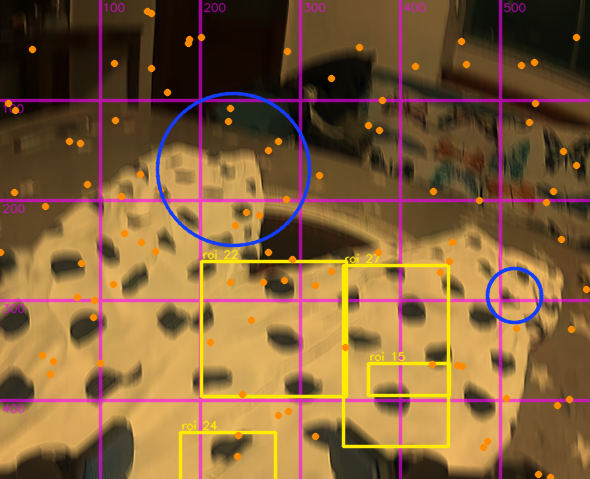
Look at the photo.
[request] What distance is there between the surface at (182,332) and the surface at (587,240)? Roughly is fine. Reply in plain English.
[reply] Straight line: 183 centimetres.
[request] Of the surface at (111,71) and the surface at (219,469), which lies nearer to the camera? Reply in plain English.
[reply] The surface at (219,469) is the nearer one.
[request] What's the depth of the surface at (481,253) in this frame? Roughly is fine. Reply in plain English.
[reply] The depth is 42 centimetres.
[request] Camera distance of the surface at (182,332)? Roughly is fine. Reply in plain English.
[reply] 25 centimetres from the camera.
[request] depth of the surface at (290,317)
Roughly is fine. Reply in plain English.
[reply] 29 centimetres from the camera.
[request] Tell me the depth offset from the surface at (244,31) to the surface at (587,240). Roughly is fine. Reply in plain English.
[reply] Something like -84 centimetres.
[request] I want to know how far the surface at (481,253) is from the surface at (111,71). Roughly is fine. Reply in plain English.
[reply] About 295 centimetres, straight-line.
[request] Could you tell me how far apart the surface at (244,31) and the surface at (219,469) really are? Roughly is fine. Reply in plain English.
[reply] I get 261 centimetres.
